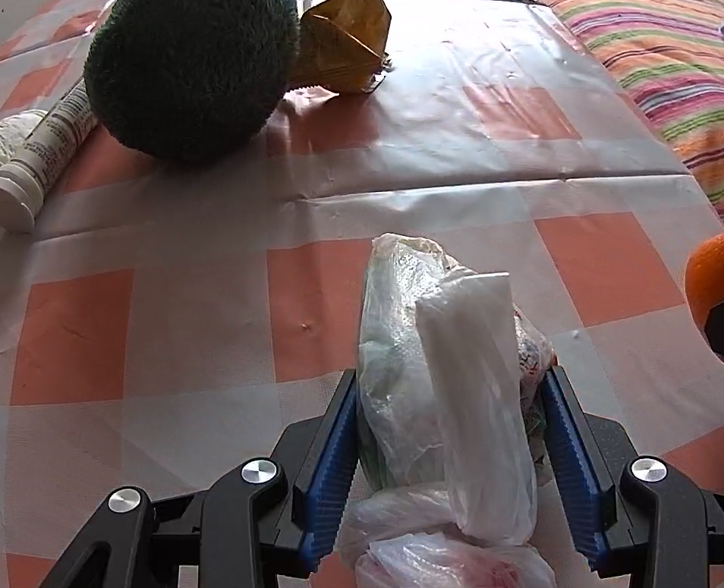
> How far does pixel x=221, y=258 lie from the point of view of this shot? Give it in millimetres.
Somewhere near 178 mm.
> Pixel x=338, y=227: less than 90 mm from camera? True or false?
False.
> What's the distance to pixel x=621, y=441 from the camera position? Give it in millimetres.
81 mm, roughly.
